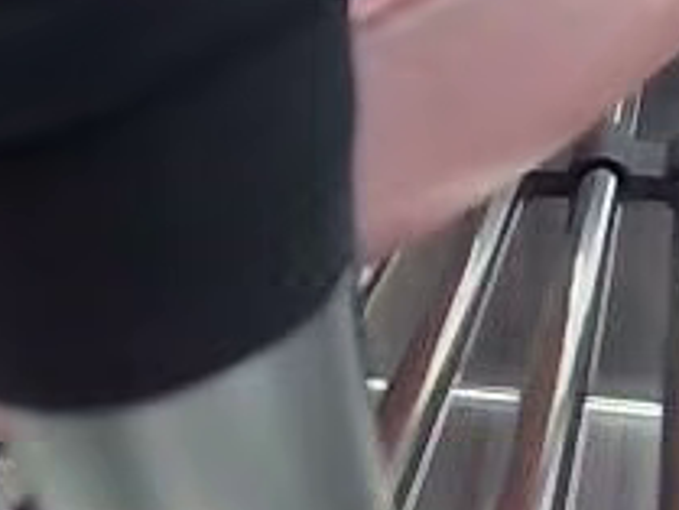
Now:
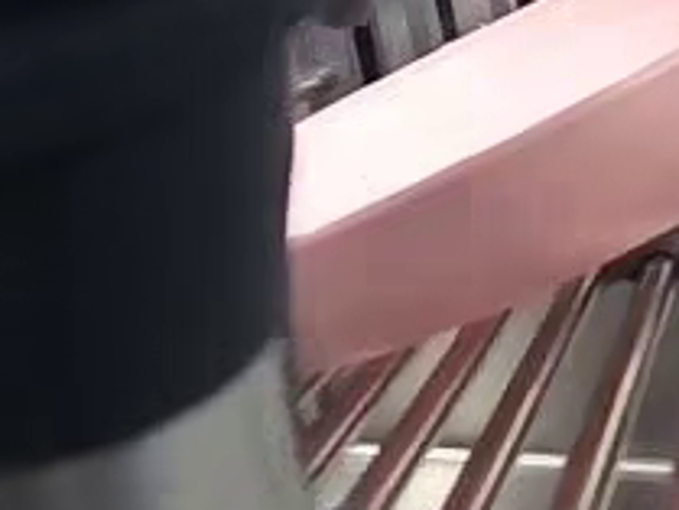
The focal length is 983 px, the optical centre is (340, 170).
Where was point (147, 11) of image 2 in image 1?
on the gripper
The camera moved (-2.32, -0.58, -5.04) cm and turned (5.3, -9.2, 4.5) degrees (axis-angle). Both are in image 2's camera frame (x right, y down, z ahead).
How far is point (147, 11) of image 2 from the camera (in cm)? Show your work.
Same point in image 1: it moves with the camera, so can't triangulate
Depth ≈ 4.3 cm
